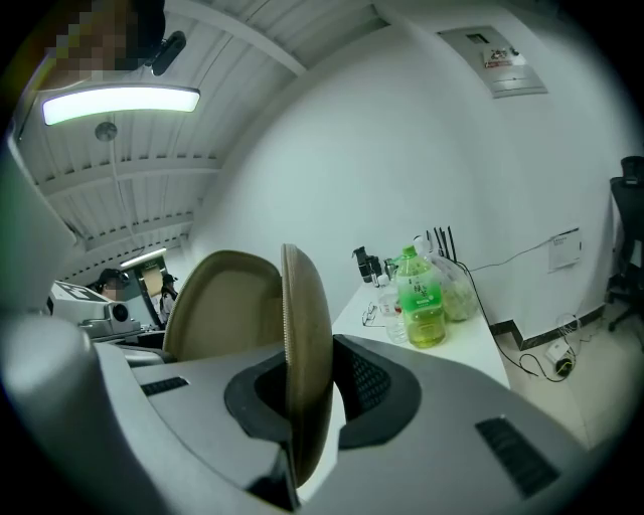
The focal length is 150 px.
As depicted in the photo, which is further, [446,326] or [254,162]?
[254,162]

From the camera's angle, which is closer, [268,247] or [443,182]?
[443,182]

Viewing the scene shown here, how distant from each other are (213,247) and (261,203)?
1.733 metres

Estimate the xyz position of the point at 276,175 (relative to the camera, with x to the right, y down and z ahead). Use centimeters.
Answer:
(-47.7, -83.9, 133.5)

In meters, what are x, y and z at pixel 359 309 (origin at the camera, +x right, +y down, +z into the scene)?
(0.176, 0.244, 0.737)

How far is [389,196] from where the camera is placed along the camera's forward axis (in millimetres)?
924

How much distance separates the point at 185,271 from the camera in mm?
3427

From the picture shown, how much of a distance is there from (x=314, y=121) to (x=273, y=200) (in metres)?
0.831

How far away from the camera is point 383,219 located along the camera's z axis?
3.264 feet

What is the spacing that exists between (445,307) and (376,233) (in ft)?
2.454

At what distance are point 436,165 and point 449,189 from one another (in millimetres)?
166

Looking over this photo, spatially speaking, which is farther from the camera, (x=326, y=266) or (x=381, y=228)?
(x=326, y=266)

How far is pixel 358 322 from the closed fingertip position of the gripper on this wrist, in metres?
0.589

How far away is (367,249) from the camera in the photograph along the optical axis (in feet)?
3.688

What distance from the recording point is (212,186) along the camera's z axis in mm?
1991

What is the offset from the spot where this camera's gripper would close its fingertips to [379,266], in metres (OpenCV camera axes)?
(0.336, -0.023, 0.772)

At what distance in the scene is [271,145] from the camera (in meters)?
1.260

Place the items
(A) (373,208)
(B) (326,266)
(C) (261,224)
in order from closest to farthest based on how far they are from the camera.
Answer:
(A) (373,208)
(B) (326,266)
(C) (261,224)

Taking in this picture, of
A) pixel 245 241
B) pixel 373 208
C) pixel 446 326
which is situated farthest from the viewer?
pixel 245 241

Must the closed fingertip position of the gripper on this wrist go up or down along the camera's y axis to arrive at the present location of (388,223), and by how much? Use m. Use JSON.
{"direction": "up", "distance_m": 0.309}

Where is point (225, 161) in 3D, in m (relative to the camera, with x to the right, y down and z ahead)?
(-1.383, -1.394, 1.675)

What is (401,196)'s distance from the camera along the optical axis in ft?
2.900

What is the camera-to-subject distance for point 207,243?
261.1 centimetres

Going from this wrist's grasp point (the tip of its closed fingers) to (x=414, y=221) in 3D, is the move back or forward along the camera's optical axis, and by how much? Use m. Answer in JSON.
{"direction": "forward", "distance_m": 0.786}

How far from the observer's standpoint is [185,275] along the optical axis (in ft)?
11.190

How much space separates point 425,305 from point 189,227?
15.193 feet

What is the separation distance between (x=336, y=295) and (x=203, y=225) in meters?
2.938
